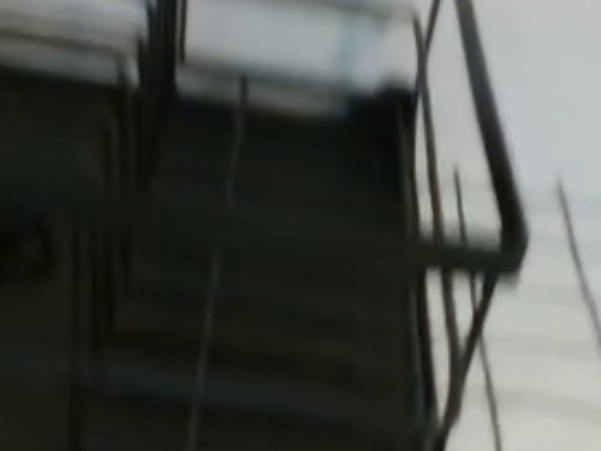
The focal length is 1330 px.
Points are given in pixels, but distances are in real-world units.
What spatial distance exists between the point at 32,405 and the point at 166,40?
0.211 m

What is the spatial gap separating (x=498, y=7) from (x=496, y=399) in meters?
0.197

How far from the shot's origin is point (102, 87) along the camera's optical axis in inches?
22.32

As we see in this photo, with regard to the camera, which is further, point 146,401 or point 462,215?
point 462,215

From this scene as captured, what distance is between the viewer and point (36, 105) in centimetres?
54.7

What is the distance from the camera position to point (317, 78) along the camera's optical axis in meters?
0.590

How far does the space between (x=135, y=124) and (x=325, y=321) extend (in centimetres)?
11.2

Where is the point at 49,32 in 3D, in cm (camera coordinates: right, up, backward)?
(-10.5, 8.1, -58.1)

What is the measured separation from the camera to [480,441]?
1.408 ft

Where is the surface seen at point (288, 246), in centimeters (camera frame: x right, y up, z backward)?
(-0.3, -0.4, -28.5)

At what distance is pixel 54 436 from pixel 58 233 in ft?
0.352

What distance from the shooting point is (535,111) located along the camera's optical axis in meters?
0.593

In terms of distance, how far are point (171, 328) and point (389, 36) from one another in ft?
0.645

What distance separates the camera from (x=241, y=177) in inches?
20.82

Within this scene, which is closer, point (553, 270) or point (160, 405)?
point (160, 405)

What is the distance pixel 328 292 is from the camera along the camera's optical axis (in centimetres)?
48.0

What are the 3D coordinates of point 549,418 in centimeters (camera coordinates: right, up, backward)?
(8.4, -6.6, -44.5)

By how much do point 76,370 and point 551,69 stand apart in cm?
27.4

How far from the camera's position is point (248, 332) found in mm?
451

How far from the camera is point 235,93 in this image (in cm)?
58.1

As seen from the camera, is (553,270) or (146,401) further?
(553,270)
